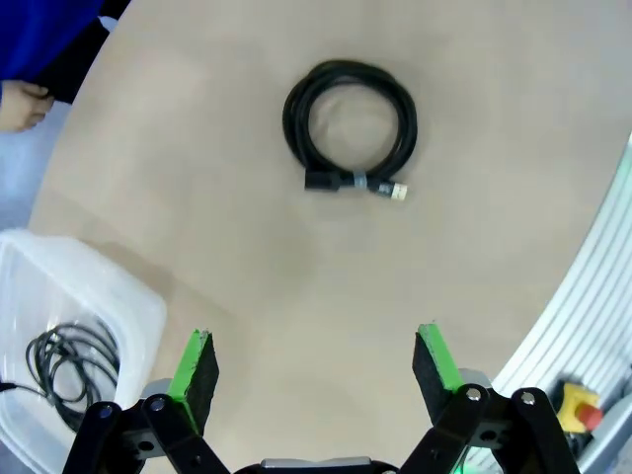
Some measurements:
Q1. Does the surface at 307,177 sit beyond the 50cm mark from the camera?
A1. no

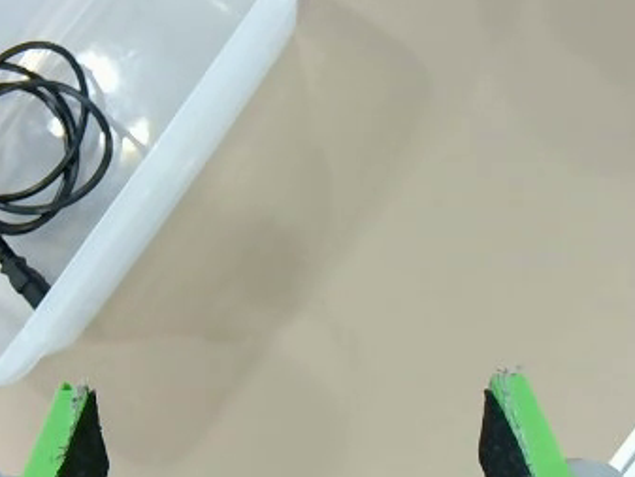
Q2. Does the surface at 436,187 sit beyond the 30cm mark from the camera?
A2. yes

